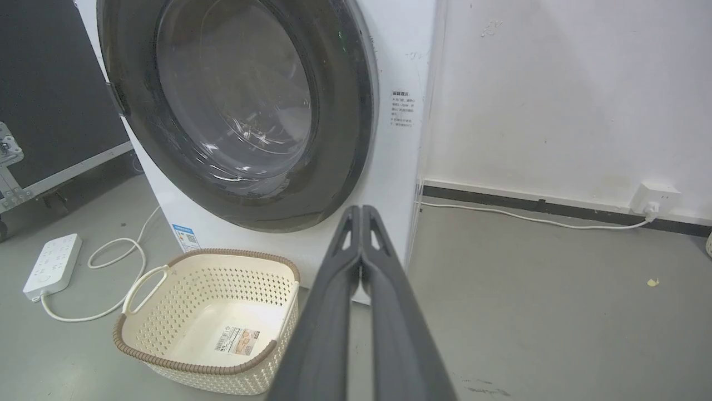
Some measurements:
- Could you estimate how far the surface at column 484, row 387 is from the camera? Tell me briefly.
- Around 50.4 cm.
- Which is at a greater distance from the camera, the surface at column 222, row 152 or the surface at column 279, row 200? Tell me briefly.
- The surface at column 222, row 152 is the farther one.
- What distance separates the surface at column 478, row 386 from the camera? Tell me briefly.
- Close to 50.5 cm.
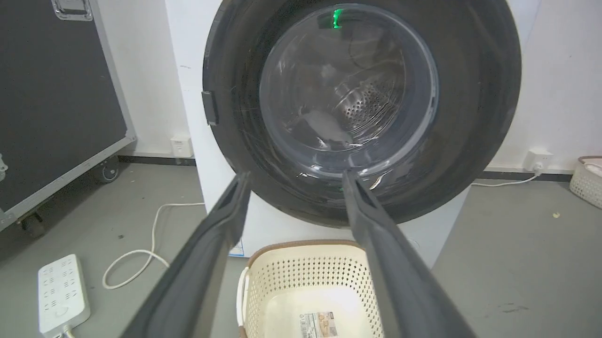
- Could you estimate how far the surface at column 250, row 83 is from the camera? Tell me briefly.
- Around 42.1 cm.
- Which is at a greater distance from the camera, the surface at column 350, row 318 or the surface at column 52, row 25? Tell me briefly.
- The surface at column 52, row 25 is the farther one.
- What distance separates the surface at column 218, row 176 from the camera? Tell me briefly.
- Close to 52.9 cm.
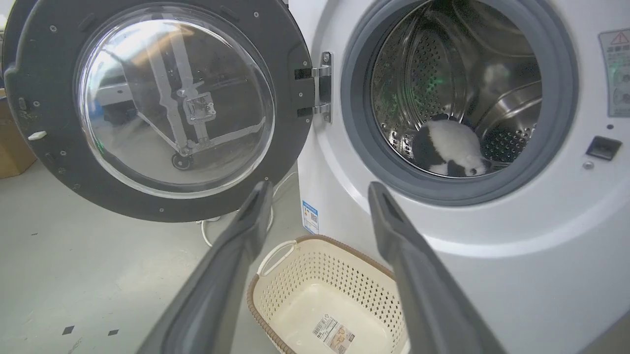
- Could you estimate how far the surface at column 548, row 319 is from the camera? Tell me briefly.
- Around 31.4 cm.
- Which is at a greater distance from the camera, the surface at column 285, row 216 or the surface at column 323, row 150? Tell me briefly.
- The surface at column 285, row 216 is the farther one.
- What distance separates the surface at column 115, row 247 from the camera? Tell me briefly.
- Close to 79.3 cm.
